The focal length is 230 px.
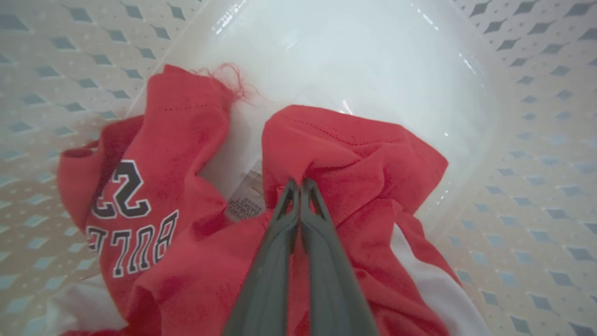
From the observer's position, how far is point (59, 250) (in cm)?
12.0

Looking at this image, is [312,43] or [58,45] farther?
[312,43]

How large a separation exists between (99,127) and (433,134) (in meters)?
0.217

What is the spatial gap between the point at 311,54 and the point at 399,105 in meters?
0.072

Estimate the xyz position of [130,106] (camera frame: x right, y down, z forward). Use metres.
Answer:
(-0.108, -0.045, 0.138)

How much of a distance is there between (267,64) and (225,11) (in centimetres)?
4.1

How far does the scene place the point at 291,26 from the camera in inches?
5.86

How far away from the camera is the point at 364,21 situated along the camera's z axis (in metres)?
0.149

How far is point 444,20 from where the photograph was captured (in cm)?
12.7

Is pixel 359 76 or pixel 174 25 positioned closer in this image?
pixel 174 25

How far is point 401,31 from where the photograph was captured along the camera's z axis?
0.474 ft

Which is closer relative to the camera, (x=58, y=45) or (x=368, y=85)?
(x=58, y=45)

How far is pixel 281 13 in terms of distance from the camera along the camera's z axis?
146mm

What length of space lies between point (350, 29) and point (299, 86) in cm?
5.1

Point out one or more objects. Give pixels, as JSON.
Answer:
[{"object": "lettered jersey", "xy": [135, 200]}]

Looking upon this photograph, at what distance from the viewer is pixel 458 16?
12.1 cm

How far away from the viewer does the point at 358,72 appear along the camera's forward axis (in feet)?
0.518

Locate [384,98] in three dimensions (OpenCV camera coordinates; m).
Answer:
(0.060, -0.057, 0.162)
